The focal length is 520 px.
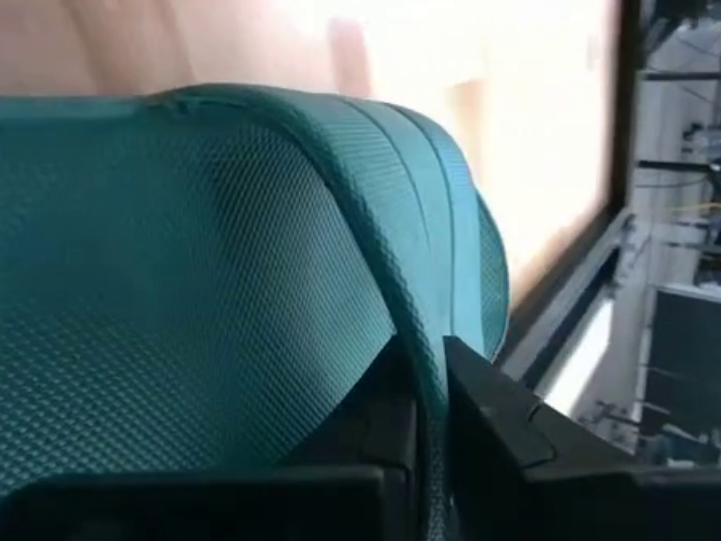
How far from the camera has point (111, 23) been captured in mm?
119

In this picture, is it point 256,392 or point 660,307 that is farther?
point 660,307

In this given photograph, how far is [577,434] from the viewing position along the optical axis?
0.066m

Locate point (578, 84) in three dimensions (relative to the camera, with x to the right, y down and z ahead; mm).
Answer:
(156, -133, 365)

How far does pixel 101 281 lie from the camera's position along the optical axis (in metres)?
0.096

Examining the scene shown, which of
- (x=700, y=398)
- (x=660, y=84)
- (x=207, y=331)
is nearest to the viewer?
(x=207, y=331)

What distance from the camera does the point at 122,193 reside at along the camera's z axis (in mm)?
98

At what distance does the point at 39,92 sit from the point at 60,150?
26mm

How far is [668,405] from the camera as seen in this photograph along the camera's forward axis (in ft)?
15.396

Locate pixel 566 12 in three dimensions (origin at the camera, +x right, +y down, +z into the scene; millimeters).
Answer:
(131, -164, 324)

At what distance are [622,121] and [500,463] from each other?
46.3 cm

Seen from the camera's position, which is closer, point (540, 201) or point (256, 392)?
point (256, 392)

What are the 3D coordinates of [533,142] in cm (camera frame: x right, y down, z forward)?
(10.8, -8.0, 32.1)

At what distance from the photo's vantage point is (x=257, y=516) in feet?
0.117

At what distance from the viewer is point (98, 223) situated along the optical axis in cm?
9.6

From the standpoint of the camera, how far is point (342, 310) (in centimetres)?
12.3

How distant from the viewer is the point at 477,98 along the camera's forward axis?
0.257 metres

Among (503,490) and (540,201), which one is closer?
(503,490)

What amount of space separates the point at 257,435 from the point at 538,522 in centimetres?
7.0

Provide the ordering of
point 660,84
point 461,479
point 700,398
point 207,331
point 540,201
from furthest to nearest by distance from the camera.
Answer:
point 700,398 → point 660,84 → point 540,201 → point 207,331 → point 461,479

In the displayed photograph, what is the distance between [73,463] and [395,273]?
65mm

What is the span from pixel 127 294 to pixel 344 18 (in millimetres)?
125
